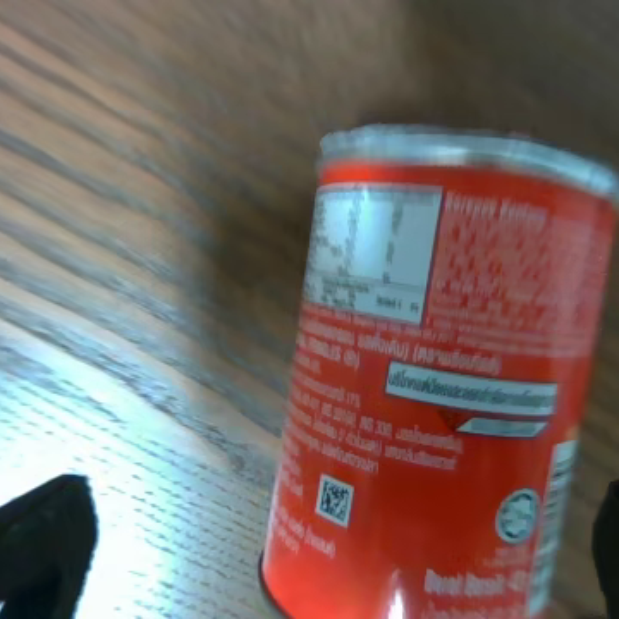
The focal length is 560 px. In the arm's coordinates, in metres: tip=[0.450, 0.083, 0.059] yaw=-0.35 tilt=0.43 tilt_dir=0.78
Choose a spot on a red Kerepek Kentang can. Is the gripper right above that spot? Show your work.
Red Kerepek Kentang can: pixel (465, 217)
Going straight down, the gripper lands at: (324, 481)
Offset right in the image: about 0.022 m
Offset up in the image: about 0.050 m
Image right, in the arm's axes = (cos(yaw), sin(yaw)) = (cos(-0.35), sin(-0.35)) = (0.939, -0.343)
Image up, in the arm's axes = (-sin(yaw), cos(yaw)) = (0.343, 0.939)
Move = offset right * image right + offset up * image up = 0.022 * (0.939, -0.343) + 0.050 * (0.343, 0.939) = (0.038, 0.039) m
Target = tip + move = (0.450, 0.083) + (0.038, 0.039) = (0.488, 0.122) m
Distance to move = sqrt(0.038^2 + 0.039^2) = 0.054 m
Lined up (within 0.02 m)? 0.054 >= 0.02, so no
